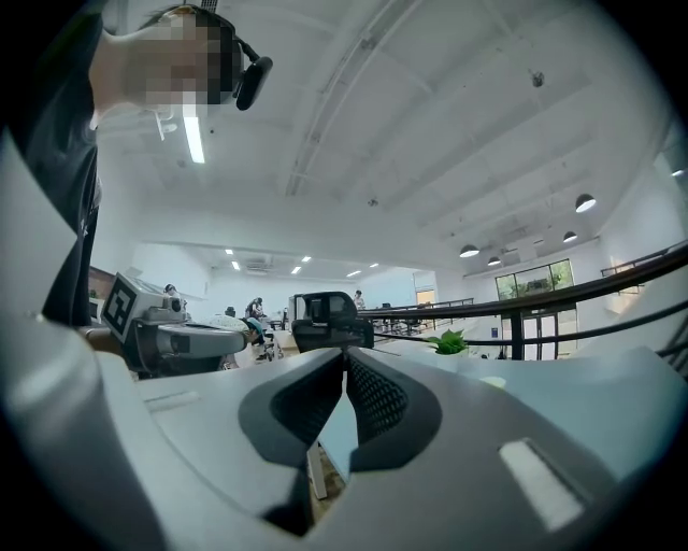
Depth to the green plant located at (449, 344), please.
0.563 m
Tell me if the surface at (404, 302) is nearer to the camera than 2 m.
no
